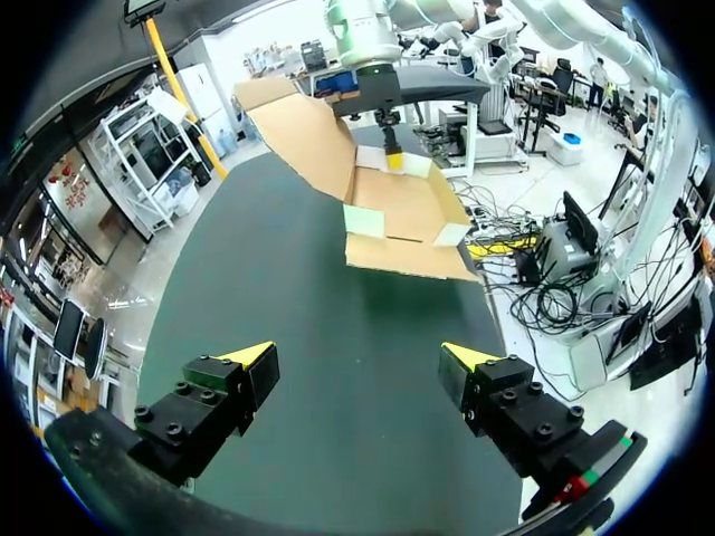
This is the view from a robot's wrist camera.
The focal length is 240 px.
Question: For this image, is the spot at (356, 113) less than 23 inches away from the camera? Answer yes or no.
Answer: yes

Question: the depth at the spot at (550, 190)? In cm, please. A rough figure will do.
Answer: About 137 centimetres from the camera.

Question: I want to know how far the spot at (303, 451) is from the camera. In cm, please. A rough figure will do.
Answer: Maybe 21 centimetres.

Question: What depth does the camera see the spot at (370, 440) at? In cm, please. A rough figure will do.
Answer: Roughly 21 centimetres.

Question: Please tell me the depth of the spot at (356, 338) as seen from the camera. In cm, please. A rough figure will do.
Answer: The depth is 29 centimetres.

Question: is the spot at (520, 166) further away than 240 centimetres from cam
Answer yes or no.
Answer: no

